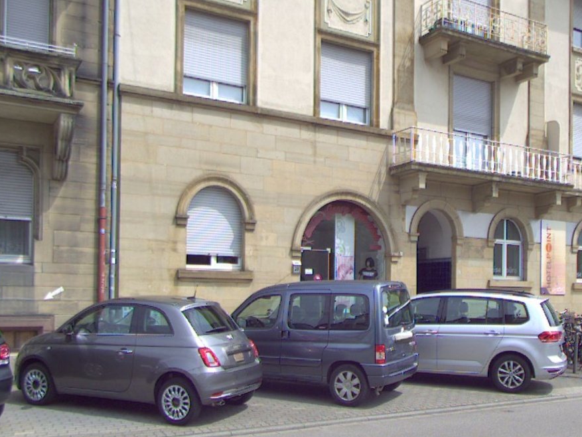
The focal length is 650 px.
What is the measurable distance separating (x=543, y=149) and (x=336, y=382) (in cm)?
1367

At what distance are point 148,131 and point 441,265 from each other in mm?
9072

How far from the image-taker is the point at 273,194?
15.7 metres

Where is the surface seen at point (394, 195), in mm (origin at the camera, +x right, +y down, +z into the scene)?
(2781, -577, 17415)

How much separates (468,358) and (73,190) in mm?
8395

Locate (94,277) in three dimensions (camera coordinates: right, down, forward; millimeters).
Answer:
(-4012, 1182, 13608)

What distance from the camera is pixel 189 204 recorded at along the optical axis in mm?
14932

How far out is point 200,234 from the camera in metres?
15.0

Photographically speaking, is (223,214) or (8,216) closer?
(8,216)

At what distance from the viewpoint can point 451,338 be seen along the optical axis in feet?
36.2

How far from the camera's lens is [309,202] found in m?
16.2

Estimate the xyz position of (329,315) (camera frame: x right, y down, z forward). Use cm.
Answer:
(58, 138, 957)

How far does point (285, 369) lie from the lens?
9.88 metres

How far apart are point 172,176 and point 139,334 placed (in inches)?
268

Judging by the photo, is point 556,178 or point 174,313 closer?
point 174,313

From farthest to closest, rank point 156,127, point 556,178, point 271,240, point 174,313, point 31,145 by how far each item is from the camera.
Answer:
point 556,178 > point 271,240 > point 156,127 > point 31,145 > point 174,313

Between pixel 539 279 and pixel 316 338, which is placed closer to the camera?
pixel 316 338

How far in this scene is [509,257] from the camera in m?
20.2

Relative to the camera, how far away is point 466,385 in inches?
418

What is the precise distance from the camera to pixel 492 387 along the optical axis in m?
10.6

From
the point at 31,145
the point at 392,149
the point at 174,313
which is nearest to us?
the point at 174,313

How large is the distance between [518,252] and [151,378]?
14332 millimetres

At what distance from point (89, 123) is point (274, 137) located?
13.9ft
